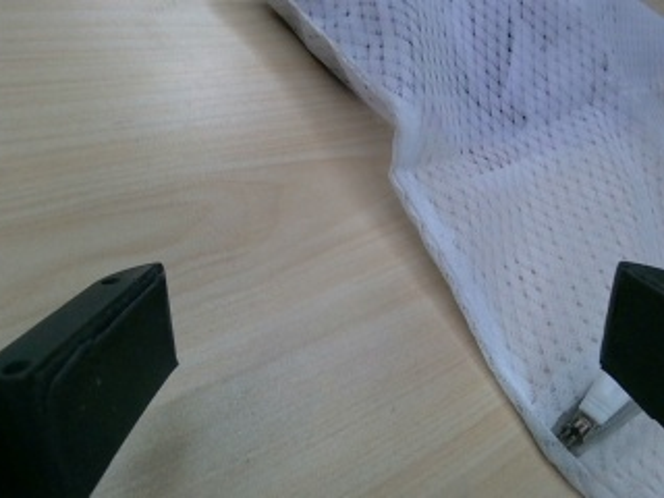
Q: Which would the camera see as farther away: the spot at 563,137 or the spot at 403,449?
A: The spot at 563,137.
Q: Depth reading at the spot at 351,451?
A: Around 0.126 metres.
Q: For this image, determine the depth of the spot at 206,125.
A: Around 0.182 metres.
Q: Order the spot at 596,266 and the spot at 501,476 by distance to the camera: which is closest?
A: The spot at 501,476.
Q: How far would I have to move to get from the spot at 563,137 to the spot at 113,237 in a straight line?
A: Around 0.200 metres.
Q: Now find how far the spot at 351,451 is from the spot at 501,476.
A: Around 0.047 metres.
